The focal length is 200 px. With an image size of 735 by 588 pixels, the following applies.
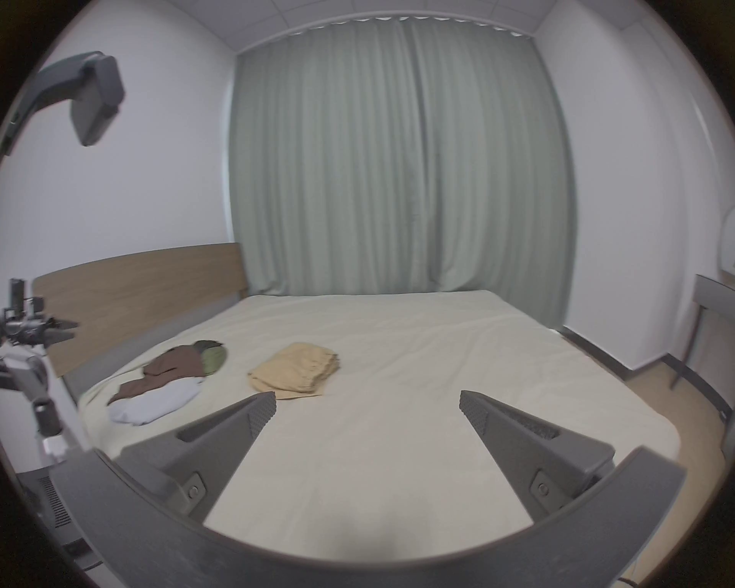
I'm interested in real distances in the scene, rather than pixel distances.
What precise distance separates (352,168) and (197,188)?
1.147 m

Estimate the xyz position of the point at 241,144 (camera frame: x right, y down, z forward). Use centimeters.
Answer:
(-102.5, -123.1, 121.9)

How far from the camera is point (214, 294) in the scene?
47.44 inches

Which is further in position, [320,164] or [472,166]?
[320,164]

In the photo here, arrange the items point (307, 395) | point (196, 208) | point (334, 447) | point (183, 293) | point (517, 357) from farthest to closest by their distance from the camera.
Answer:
1. point (196, 208)
2. point (183, 293)
3. point (517, 357)
4. point (307, 395)
5. point (334, 447)

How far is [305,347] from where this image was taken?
67.1 centimetres

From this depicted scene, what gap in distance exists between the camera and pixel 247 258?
1.474 m

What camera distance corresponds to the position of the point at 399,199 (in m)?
1.297

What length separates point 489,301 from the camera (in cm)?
113.3

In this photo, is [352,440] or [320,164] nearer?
[352,440]

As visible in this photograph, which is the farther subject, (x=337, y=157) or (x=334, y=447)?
(x=337, y=157)

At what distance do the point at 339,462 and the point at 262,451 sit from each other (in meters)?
0.168

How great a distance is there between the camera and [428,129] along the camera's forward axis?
1073mm

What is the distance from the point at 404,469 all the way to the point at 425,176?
1.467 meters

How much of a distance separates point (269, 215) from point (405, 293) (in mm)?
1232

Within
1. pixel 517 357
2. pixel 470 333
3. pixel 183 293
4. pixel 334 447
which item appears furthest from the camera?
pixel 183 293

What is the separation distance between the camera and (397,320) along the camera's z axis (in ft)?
3.145

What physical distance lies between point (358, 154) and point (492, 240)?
113.3 cm

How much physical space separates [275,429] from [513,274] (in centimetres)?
169.5

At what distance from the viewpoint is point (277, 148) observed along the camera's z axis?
1.248 meters

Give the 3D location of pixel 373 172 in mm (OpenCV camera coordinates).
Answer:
(46, -845, 1248)

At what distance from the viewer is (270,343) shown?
78.4 centimetres

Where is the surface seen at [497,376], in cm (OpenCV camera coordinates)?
(38.5, 23.8, 49.3)
